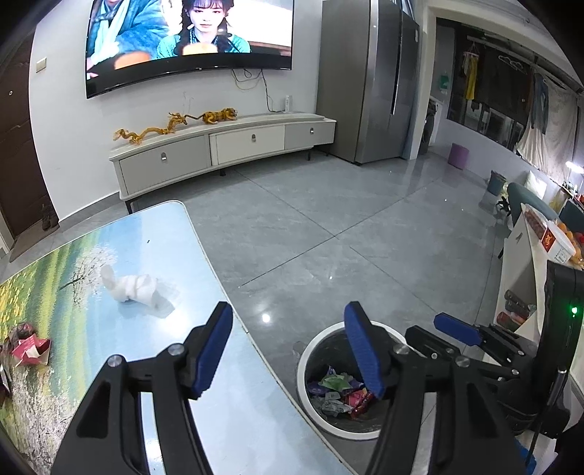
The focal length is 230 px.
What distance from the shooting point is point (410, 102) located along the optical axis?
1804 millimetres

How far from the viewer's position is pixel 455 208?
145.3cm

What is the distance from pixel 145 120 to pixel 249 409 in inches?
63.66

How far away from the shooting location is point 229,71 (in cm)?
123.2

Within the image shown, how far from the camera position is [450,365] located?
0.063 m

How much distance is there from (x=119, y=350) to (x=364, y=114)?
202.7cm

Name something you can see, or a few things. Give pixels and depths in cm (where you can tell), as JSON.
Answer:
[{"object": "round white-rimmed trash bin", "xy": [303, 369], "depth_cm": 34.2}, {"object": "red wrapper", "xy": [29, 351]}, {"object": "fridge", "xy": [369, 80], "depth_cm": 136.8}, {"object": "crumpled white tissue", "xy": [133, 289], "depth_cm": 19.9}, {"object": "low TV cabinet", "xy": [223, 146], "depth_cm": 132.2}, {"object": "picture-printed table", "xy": [164, 256], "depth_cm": 27.0}]

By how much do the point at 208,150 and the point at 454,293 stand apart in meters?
1.577

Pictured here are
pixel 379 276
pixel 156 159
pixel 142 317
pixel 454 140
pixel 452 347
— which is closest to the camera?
pixel 452 347

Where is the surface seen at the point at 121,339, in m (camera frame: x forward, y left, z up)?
(0.172, 0.176, -0.099)

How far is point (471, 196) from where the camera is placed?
1752 millimetres

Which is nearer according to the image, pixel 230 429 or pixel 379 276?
pixel 230 429

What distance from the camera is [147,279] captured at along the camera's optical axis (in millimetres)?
208

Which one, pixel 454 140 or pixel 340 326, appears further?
pixel 454 140

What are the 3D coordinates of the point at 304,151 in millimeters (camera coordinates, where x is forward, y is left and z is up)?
(2053, -148, 918)

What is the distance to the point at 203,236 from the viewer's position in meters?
1.016

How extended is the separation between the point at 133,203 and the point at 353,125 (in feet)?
6.044

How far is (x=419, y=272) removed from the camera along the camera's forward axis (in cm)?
89.5
